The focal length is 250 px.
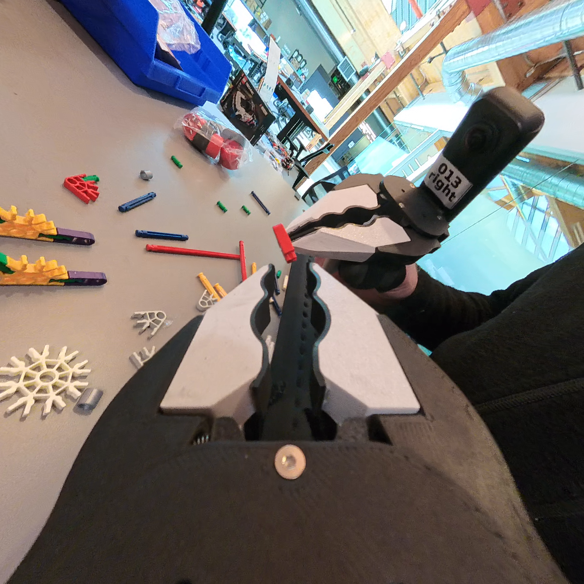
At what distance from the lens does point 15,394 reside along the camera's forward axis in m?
0.13

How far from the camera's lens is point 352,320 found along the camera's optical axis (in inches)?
3.62

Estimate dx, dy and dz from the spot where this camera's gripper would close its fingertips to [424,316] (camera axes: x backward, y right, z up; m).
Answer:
(-0.163, 0.170, -0.047)

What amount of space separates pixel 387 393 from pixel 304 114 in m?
2.89

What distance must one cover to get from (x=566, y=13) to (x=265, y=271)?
3.00 m

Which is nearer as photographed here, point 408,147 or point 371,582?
point 371,582

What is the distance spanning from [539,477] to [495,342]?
113 mm

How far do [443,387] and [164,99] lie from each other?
22.97 inches

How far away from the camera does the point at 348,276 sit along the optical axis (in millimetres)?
213

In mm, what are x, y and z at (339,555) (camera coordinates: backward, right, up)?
(-38, 7, -41)

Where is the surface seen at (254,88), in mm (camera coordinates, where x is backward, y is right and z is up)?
(-1593, -246, 1320)

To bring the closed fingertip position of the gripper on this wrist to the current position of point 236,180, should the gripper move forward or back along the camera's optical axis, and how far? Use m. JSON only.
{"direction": "forward", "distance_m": 0.319}

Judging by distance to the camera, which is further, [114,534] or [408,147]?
[408,147]

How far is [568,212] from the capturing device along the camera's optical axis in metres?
2.99

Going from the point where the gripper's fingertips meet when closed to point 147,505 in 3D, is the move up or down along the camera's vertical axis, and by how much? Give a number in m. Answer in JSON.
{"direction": "down", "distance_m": 0.053}

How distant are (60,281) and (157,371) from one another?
0.499 ft

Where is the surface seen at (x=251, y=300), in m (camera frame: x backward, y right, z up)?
(-0.102, -0.017, -0.003)

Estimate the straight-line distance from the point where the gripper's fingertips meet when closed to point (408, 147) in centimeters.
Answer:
605.8

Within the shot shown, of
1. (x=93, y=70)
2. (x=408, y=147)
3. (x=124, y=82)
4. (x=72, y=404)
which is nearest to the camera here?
(x=72, y=404)

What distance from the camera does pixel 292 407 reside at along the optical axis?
0.767ft

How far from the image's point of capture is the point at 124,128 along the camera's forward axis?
1.020 feet

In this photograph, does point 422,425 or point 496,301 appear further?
point 496,301

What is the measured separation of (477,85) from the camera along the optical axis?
3.51 meters

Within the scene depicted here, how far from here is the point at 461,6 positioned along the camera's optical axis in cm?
272.3

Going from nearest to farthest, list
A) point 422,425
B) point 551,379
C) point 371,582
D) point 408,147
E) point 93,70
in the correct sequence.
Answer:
point 371,582
point 422,425
point 551,379
point 93,70
point 408,147

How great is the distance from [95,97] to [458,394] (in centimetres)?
45.9

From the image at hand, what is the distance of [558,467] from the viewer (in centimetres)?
15.4
